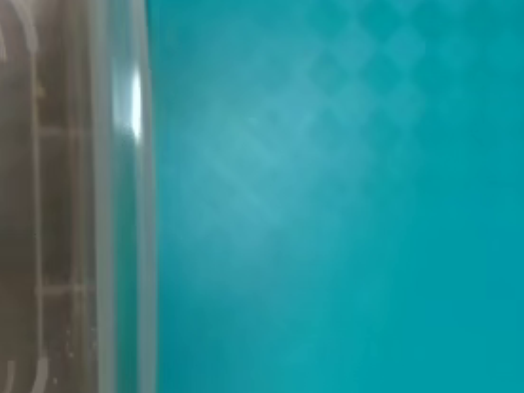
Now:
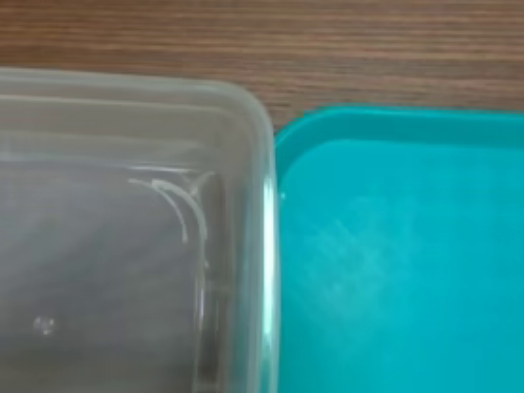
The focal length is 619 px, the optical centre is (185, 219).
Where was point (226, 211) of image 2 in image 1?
[67, 3]
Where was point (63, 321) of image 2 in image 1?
out of view
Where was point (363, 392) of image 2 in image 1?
[298, 274]
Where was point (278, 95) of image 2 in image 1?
out of view
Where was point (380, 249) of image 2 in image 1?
[314, 56]
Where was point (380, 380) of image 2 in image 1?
[322, 255]
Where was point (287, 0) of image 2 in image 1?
out of view
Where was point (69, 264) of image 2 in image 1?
out of view
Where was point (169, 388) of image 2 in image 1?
out of view
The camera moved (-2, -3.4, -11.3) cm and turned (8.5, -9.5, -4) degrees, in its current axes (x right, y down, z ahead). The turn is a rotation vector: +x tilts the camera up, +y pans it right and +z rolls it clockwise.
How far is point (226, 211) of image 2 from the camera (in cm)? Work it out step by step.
Match in image 1: (67, 3)
Lens distortion: small
Corrected for the turn = (67, 3) rotated by (-8.5, 9.5, 4) degrees = (185, 100)
Disparity in y = 100 - 211 = -111 px
Pixels from centre = 100 - 219 = -119 px
Depth = (focal length * move down - pixels from centre * move ahead) / disparity = (619 * (-3.4) - (-119) * (-11.3)) / (-111) = (-2104.6 - 1344.7) / (-111) = -3449.3 / (-111) = 31.1 cm
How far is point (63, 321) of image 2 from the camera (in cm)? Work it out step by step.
Match in image 1: out of view, so can't triangulate
Depth ~ 30.6 cm
